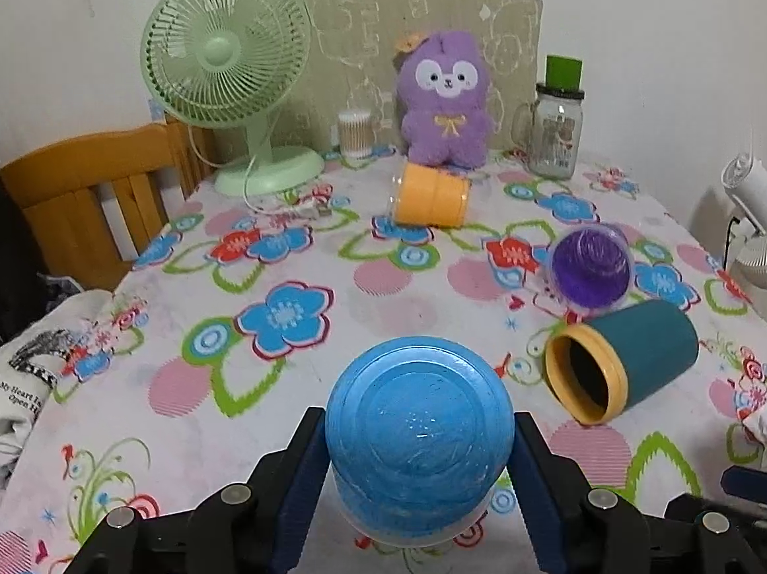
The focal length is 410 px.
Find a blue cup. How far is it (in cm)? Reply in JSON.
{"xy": [419, 415], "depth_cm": 10.8}
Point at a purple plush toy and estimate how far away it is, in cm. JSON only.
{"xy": [442, 82], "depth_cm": 52.3}
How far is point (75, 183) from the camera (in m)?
0.578
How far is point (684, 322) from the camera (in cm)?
24.5
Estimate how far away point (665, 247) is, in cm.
42.6
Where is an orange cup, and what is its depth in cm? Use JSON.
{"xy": [427, 198], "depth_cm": 40.1}
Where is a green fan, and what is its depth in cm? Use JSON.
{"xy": [225, 43], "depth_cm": 34.7}
